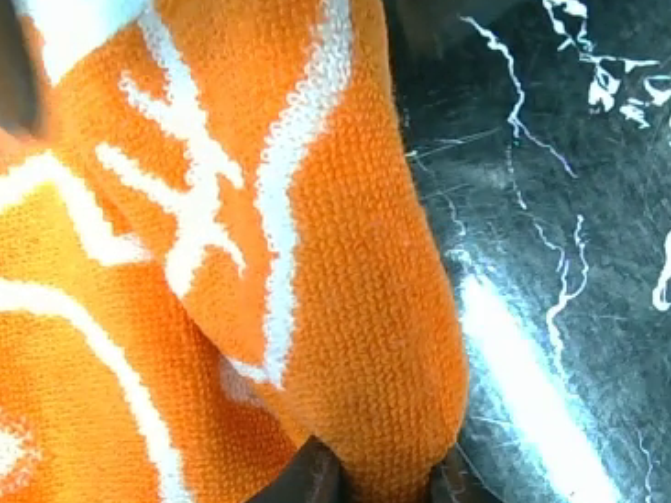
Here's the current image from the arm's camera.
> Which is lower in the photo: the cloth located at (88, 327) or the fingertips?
the fingertips
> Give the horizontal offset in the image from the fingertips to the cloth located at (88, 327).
left by 63mm
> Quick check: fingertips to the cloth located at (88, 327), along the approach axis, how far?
about 19mm
